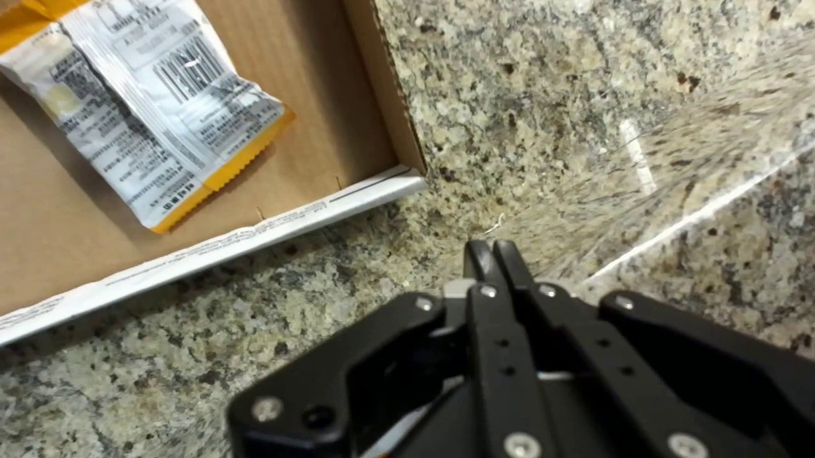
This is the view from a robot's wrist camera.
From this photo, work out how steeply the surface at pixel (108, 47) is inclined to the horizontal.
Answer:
roughly 8 degrees
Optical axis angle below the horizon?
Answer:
roughly 73 degrees
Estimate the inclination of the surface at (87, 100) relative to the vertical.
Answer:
roughly 73 degrees
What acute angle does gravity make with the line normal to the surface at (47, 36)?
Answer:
roughly 32 degrees
